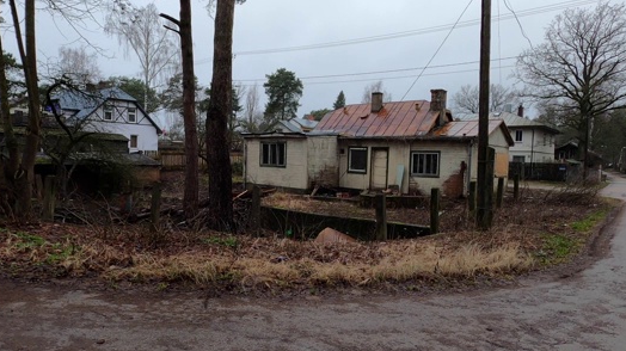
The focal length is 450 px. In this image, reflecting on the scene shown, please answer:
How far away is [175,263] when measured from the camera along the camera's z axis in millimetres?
5306

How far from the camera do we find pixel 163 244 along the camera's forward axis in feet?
20.8

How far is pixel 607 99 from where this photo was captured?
43.2 m

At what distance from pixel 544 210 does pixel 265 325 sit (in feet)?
42.6

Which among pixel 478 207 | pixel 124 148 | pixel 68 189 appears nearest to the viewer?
pixel 478 207

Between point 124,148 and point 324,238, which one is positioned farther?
point 124,148

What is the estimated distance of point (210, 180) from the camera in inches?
437

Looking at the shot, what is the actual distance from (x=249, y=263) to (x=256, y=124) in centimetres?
5559

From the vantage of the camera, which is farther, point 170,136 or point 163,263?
point 170,136

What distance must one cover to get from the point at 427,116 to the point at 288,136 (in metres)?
7.20

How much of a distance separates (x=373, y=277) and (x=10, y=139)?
7.59 metres

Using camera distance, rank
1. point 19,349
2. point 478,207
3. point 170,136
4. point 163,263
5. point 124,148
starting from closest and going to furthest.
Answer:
1. point 19,349
2. point 163,263
3. point 478,207
4. point 124,148
5. point 170,136

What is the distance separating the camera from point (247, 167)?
2653 cm

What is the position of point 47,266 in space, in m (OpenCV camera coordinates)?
(-3.05, 1.05, 5.17)

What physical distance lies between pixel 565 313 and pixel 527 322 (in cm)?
74

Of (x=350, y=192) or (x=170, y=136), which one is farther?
(x=170, y=136)

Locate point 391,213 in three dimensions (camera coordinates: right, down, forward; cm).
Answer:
(290, 140, 1684)

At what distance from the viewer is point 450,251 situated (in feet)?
23.6

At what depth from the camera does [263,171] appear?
25.4 meters

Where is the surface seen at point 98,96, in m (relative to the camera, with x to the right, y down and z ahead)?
(-7.60, -2.81, 15.96)

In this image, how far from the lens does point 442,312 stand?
4.72 metres

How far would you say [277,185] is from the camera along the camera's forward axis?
2469 centimetres

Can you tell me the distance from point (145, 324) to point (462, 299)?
11.4 feet
